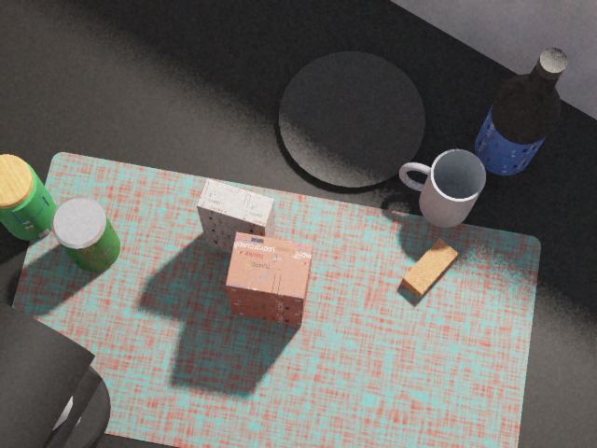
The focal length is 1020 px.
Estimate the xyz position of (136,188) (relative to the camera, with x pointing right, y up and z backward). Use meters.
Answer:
(-0.216, 0.048, -1.363)

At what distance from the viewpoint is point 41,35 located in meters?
1.428

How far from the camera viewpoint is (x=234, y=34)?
1433 millimetres

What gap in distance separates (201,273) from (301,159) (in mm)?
204

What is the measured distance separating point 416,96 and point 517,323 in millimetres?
335

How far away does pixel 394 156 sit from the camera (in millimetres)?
1371

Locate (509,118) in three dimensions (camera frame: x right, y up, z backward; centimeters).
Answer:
(24.7, 12.4, -119.1)

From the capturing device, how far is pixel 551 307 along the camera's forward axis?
4.346ft

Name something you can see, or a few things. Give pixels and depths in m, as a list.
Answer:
- box (269,278): 1.165 m

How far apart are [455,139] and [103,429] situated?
601mm

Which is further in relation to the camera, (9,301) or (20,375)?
(9,301)

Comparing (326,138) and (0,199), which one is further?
(326,138)

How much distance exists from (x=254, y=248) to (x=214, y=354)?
0.634 ft

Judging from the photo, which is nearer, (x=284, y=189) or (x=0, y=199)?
(x=0, y=199)

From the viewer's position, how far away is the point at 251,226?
1.187m

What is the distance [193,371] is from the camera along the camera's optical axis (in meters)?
1.292

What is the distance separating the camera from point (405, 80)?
1.400 m

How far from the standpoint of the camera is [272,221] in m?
1.243
